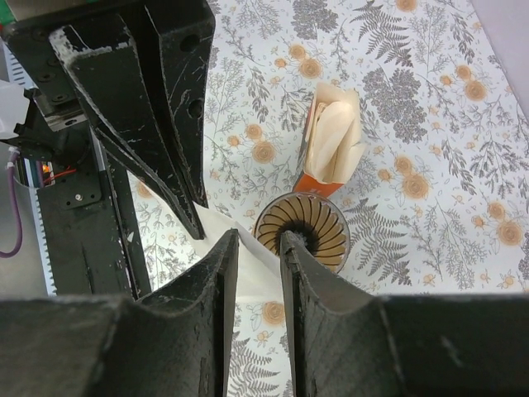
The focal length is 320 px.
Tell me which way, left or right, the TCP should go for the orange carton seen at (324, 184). Right
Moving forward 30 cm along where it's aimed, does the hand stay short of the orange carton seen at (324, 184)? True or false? False
